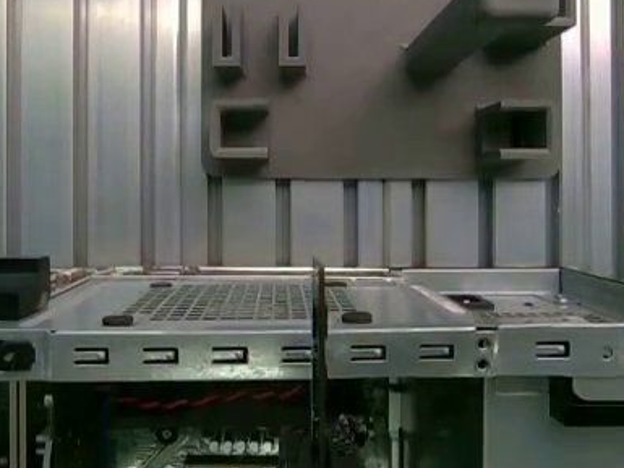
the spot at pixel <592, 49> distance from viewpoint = 38 centimeters
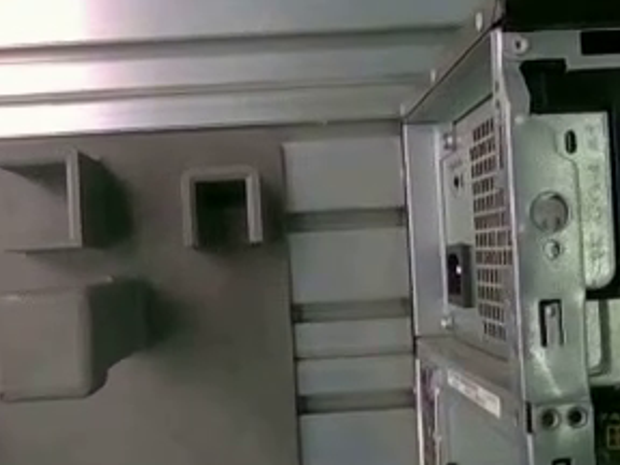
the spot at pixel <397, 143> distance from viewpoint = 38 centimeters
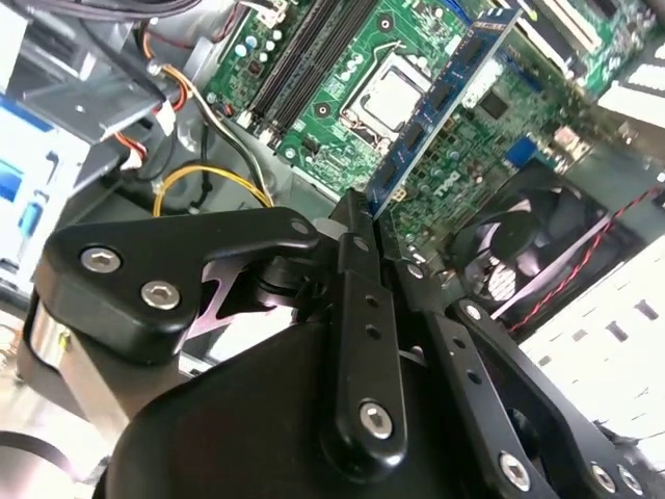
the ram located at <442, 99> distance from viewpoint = 15 centimeters
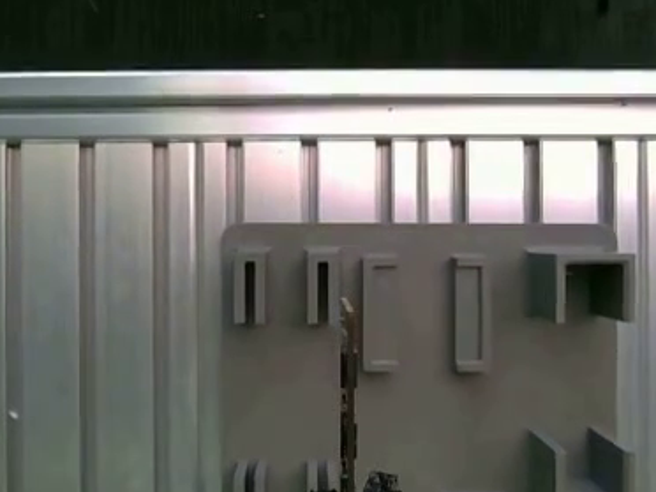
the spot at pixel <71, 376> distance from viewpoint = 37 centimeters
